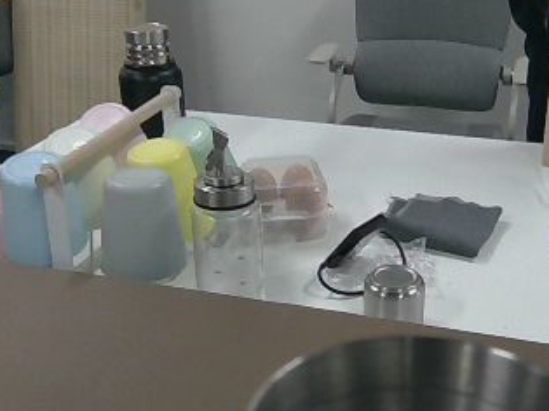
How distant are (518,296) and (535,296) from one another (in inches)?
0.70

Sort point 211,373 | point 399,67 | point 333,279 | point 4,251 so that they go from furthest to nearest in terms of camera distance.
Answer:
point 399,67, point 333,279, point 4,251, point 211,373

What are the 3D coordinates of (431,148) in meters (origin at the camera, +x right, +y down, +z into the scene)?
(0.231, -0.083, 1.178)

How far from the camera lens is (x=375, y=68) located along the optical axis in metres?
2.27

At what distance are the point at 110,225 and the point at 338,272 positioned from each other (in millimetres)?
260

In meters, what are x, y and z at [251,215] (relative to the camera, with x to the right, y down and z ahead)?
(-0.018, 0.008, 0.674)

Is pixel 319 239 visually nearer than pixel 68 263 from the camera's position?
No

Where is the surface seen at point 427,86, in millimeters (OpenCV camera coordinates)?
(426, -332, 2228)

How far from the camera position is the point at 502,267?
85.9cm

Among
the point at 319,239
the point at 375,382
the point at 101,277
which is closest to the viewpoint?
the point at 375,382

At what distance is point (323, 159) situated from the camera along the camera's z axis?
3.778ft

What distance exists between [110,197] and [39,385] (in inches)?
7.54

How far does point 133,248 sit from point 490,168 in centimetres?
60.5

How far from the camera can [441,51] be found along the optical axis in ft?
7.29

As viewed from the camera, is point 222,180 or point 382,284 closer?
point 222,180

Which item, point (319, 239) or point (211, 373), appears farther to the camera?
point (319, 239)

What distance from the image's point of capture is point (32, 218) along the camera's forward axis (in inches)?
27.61

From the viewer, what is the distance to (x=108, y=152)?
0.76 m

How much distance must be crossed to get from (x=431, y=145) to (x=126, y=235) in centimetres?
63.3

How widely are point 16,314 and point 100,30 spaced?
76.70 inches

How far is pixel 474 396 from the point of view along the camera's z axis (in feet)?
0.69

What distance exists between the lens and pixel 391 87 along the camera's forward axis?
2.27m

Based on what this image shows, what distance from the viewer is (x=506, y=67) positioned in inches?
88.10
